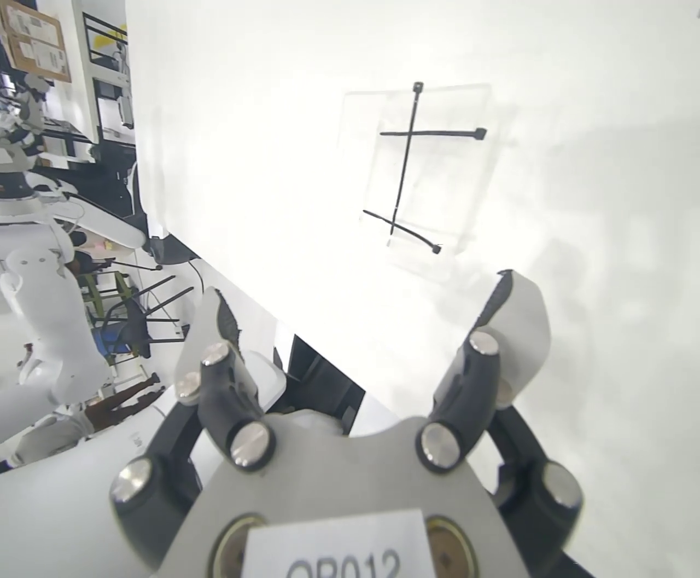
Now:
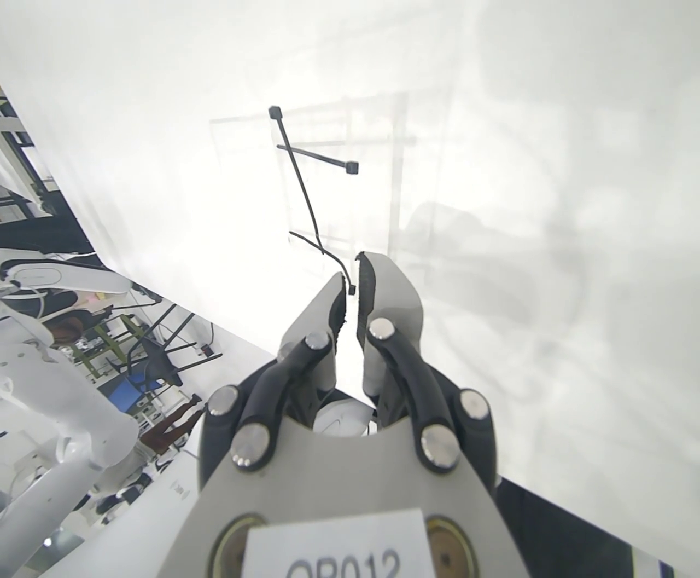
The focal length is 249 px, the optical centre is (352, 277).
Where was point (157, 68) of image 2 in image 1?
[294, 51]
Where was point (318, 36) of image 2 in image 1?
[457, 57]
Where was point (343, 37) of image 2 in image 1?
[479, 62]
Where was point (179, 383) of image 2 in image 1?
[147, 355]
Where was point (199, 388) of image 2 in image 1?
[161, 368]
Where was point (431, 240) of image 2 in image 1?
[501, 239]
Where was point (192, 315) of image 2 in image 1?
[188, 290]
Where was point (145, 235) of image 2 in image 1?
[204, 189]
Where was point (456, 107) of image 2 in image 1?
[561, 132]
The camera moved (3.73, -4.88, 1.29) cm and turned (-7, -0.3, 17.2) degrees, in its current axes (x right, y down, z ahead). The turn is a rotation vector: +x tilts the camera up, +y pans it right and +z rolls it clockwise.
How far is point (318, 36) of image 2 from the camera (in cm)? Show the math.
Same point in image 1: (457, 57)
Lens distortion: small
With the camera's turn undone = (457, 57) rotated by (7, 0.3, -17.2) degrees = (389, -30)
Shift in x = 389 - 318 = 71 px
Pixels from centre = 389 - 352 = 37 px
Depth = (focal length * move right - pixels from centre * move ahead) / shift = (249 * 3.73 - 37 * 1.29) / 71 = (928.77 - 47.73) / 71 = 881.04 / 71 = 12.4 cm
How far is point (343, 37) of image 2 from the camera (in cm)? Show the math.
Same point in image 1: (479, 62)
Lens distortion: small
With the camera's turn undone = (479, 62) rotated by (7, 0.3, -17.2) degrees = (414, -32)
Shift in x = 414 - 343 = 71 px
Pixels from centre = 414 - 352 = 62 px
Depth = (focal length * move right - pixels from centre * move ahead) / shift = (249 * 3.73 - 62 * 1.29) / 71 = (928.77 - 79.98) / 71 = 848.79 / 71 = 12.0 cm
